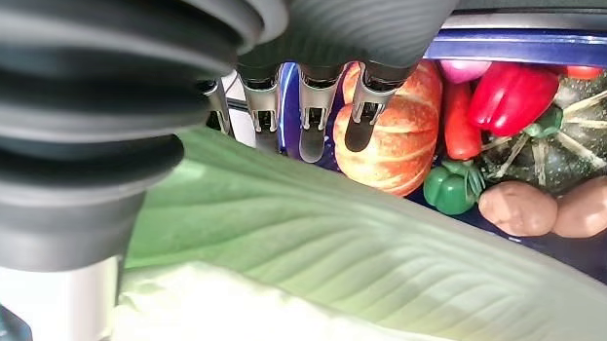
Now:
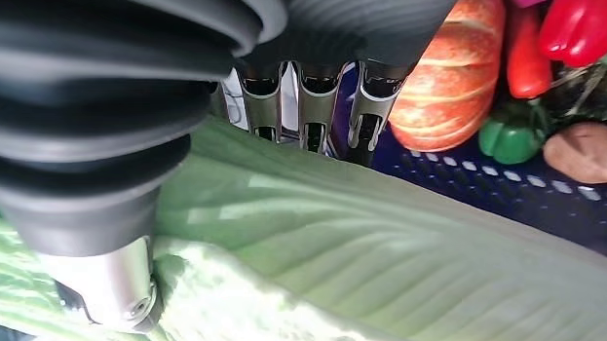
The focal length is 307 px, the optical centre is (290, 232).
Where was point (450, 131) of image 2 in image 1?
[396, 185]
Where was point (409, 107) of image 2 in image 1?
[360, 164]
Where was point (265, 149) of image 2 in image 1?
moved
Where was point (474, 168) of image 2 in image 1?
hidden
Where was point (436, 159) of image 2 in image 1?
hidden
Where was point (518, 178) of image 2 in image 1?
hidden
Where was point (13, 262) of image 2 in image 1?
out of view
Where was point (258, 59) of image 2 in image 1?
on the gripper
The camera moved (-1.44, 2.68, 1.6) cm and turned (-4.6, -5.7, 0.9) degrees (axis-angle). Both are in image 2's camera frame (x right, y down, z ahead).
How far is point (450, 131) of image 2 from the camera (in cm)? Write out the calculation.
Match in image 1: (396, 185)
Lens distortion: small
Corrected for the turn = (396, 185) rotated by (4.6, 5.7, -0.9) degrees = (433, 155)
Parallax in y = 155 - 131 = 24 px
Pixels from centre = 155 - 232 = -77 px
Depth = (focal length * move down - pixels from centre * move ahead) / parallax = (307 * 2.68 - (-77) * 1.6) / 24 = (822.76 - (-123.2)) / 24 = 945.96 / 24 = 39.4 cm
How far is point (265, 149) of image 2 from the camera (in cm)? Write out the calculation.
Match in image 1: it moved, so can't triangulate
Depth: about 11.1 cm
